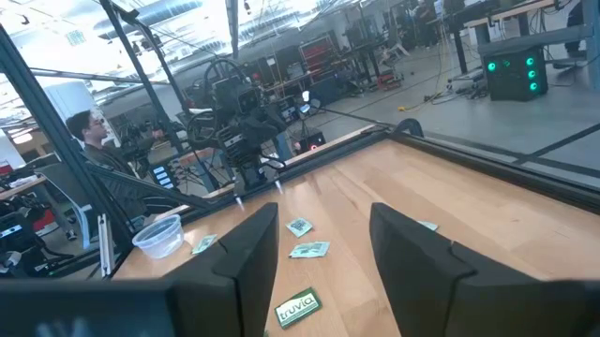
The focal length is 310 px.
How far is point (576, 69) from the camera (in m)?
2.843
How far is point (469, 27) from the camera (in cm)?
342.1
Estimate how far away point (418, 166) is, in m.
0.582
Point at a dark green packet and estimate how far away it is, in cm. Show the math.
Pixel: (303, 304)
Endpoints: (278, 319), (317, 296)
Size in the image = √((317 − 278)² + (319 − 296)²) = 45 px
Physical size ≈ 5.2 cm
Depth = focal length × physical size ÷ size in the image = 310 × 5.2 ÷ 45 = 35.8 cm
